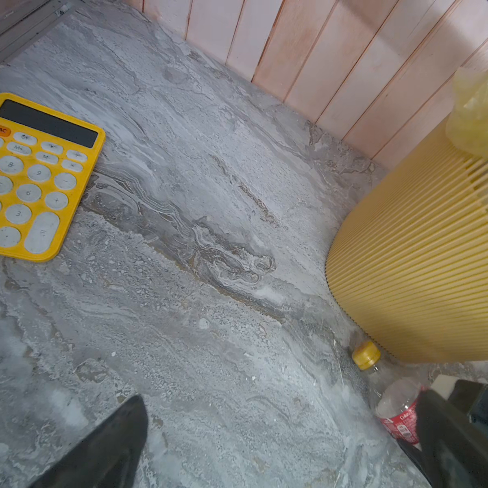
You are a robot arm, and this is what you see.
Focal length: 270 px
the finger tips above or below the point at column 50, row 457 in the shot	above
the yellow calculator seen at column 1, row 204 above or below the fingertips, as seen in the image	above
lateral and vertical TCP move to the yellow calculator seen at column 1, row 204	left by 22.3 centimeters, up by 2.1 centimeters
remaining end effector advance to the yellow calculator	15.4 centimeters
